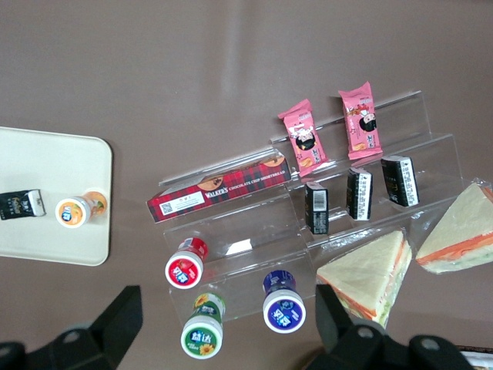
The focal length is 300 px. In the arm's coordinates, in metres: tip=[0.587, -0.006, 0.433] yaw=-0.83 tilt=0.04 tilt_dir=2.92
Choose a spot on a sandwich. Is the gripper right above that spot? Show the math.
Sandwich: pixel (459, 234)
Where the gripper would land: (250, 188)
Error right in the image ≈ 0.283 m
Error up in the image ≈ -0.055 m
Image right, in the arm's axes = (cos(yaw), sin(yaw)) = (cos(-0.83), sin(-0.83)) = (0.675, -0.738)
Image up, in the arm's axes = (-sin(yaw), cos(yaw)) = (0.738, 0.675)
Move = error right · image right + error up · image up = 0.283 · (0.675, -0.738) + (-0.055) · (0.738, 0.675) = (0.150, -0.246) m
Target = tip + move = (0.587, -0.006) + (0.150, -0.246) = (0.737, -0.252) m
Distance to move = √(0.150² + (-0.246)²) = 0.288 m
Lined up (within 0.02 m)? 0.288 ≥ 0.02, so no
